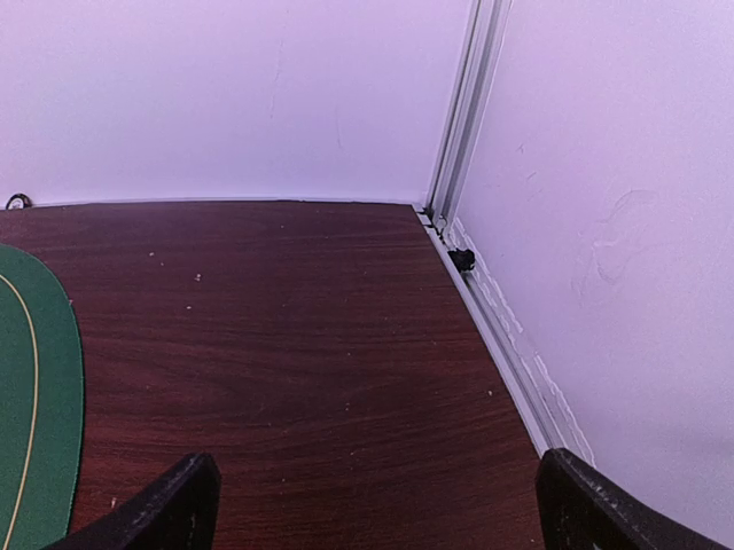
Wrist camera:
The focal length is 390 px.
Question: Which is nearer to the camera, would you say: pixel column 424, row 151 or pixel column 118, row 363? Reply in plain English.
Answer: Between pixel column 424, row 151 and pixel column 118, row 363, the one closer to the camera is pixel column 118, row 363.

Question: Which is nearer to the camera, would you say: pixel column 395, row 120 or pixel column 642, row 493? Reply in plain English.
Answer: Between pixel column 395, row 120 and pixel column 642, row 493, the one closer to the camera is pixel column 642, row 493.

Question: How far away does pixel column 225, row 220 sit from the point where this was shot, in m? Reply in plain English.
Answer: The camera is separated from pixel column 225, row 220 by 0.369 metres.

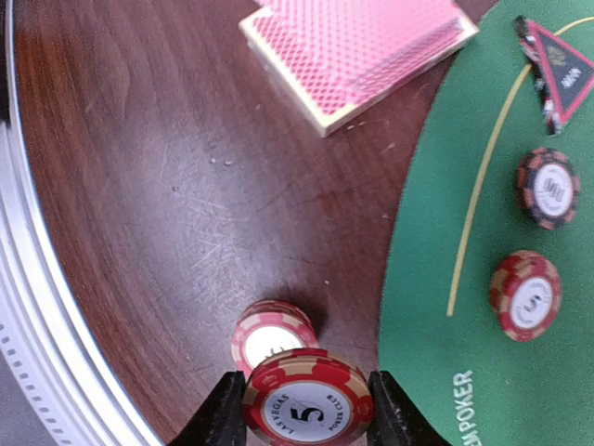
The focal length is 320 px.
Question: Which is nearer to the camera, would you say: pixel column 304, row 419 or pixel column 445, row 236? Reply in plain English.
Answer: Between pixel column 304, row 419 and pixel column 445, row 236, the one closer to the camera is pixel column 304, row 419.

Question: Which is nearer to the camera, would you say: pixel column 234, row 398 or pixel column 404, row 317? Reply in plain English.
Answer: Between pixel column 234, row 398 and pixel column 404, row 317, the one closer to the camera is pixel column 234, row 398.

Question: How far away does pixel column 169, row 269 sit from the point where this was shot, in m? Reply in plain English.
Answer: The camera is separated from pixel column 169, row 269 by 0.152 metres.

